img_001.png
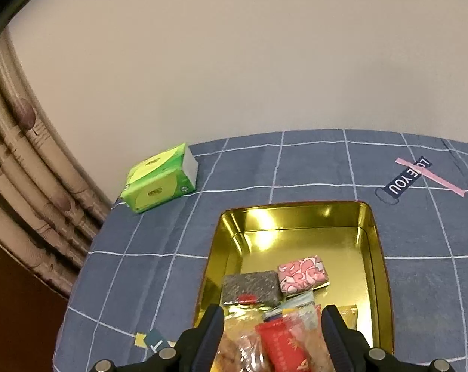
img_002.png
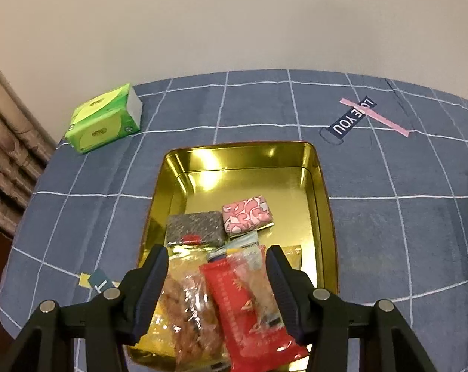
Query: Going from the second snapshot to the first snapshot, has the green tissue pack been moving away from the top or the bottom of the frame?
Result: the top
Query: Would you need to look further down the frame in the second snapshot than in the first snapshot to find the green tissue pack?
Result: no
